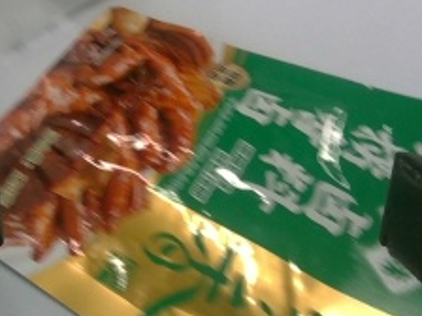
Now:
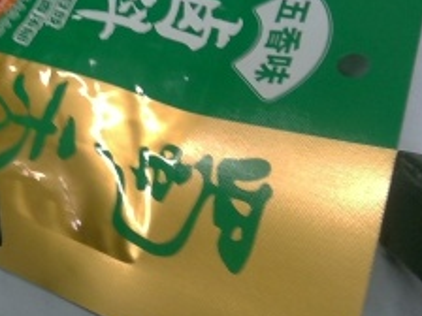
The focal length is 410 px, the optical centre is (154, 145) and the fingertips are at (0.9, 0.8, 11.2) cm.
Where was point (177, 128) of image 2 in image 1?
[323, 300]
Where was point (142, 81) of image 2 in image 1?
[294, 254]
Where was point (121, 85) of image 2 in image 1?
[278, 254]
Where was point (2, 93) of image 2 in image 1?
[183, 240]
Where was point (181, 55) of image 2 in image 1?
[325, 238]
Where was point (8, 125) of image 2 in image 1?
[189, 268]
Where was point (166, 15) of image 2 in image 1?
[313, 201]
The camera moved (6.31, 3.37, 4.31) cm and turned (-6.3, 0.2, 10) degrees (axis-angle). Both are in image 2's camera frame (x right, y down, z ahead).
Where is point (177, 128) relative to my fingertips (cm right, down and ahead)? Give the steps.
In image 1: (323, 300)
Lens distortion: small
With the camera's turn undone = (323, 300) rotated by (6.3, -0.2, -10) degrees = (336, 220)
Disparity in x = 336 - 177 = 159 px
Pixels from centre = 336 - 154 = 182 px
Depth = (focal length * move right - pixels from centre * move ahead) / disparity = (410 * 6.31 - 182 * 4.31) / 159 = (2587.1 - 784.42) / 159 = 1802.68 / 159 = 11.3 cm
Right of the camera = (x - centre x) * depth / focal length = (177 - 154) * 11.3 / 410 = 0.6 cm
Down from the camera = (y - centre y) * depth / focal length = (128 - 145) * 11.3 / 410 = -0.5 cm
Offset = (right, down, depth) - fingertips = (0.6, -0.5, 11.3) - (0.9, 0.8, 11.2) = (-0.3, -1.3, 0.1) cm
If I closed now, would that point be between the fingertips? maybe
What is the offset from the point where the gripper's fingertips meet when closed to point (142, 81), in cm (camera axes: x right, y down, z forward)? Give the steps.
In image 1: (294, 254)
Lens distortion: small
With the camera's turn undone = (294, 254) rotated by (6.3, -0.2, -10) degrees = (302, 182)
Disparity in x = 302 - 142 = 160 px
Pixels from centre = 302 - 154 = 148 px
Depth = (focal length * move right - pixels from centre * move ahead) / disparity = (410 * 6.31 - 148 * 4.31) / 160 = (2587.1 - 637.88) / 160 = 1949.22 / 160 = 12.2 cm
Right of the camera = (x - centre x) * depth / focal length = (142 - 154) * 12.2 / 410 = -0.4 cm
Down from the camera = (y - centre y) * depth / focal length = (81 - 145) * 12.2 / 410 = -1.9 cm
Offset = (right, down, depth) - fingertips = (-0.4, -1.9, 12.2) - (0.9, 0.8, 11.2) = (-1.3, -2.7, 1.0) cm
If I closed now, would that point be between the fingertips? no
